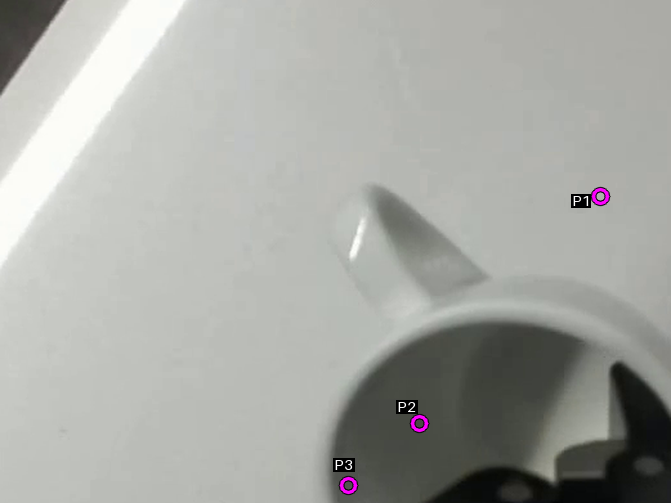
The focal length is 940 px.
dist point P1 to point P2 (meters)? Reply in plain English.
0.094 m or so.

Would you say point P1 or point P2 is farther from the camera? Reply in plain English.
Point P1 sits farther back.

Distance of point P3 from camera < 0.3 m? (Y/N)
Y

